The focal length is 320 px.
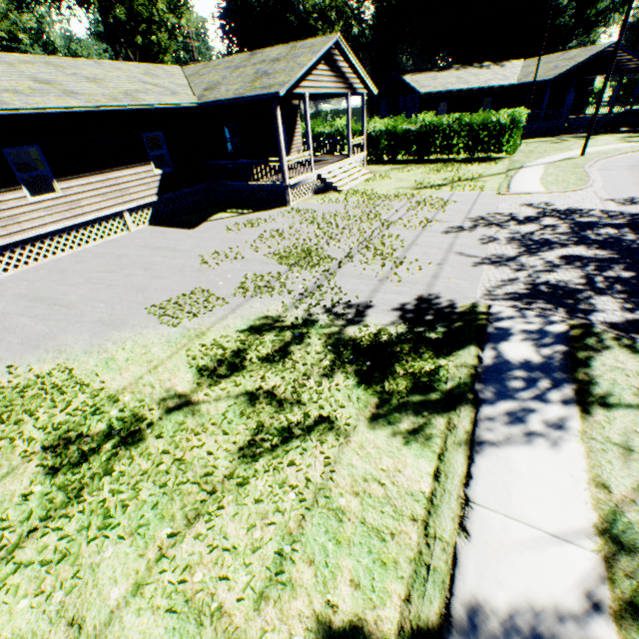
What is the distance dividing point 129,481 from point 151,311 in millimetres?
4645

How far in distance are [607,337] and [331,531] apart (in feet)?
17.9

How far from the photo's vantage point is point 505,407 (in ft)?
14.2

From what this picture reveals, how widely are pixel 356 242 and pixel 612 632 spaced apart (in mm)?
9413

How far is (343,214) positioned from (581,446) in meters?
11.6

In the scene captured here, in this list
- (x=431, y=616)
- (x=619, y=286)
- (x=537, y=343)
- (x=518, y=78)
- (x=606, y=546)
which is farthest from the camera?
(x=518, y=78)

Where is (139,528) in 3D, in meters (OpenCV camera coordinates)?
(-1.98, 2.29, 3.50)

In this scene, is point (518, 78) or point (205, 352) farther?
point (518, 78)

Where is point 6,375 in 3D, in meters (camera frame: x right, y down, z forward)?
(-5.90, 1.06, 6.02)

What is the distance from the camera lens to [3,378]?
19.5 ft

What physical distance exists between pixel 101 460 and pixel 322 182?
53.1 feet

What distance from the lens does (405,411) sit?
14.9ft

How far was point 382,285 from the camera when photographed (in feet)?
25.7

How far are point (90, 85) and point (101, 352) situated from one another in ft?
40.3

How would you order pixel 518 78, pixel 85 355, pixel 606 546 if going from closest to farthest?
1. pixel 606 546
2. pixel 85 355
3. pixel 518 78

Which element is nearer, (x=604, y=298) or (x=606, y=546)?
(x=606, y=546)

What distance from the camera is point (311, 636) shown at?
267cm

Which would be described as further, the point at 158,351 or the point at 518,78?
the point at 518,78

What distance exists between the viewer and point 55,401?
5.29 m

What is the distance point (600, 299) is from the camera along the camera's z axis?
643 centimetres

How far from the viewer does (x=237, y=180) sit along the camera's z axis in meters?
17.3

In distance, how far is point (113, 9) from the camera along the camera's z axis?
28.5 meters

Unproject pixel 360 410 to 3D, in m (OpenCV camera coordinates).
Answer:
(0.60, 1.32, 4.62)
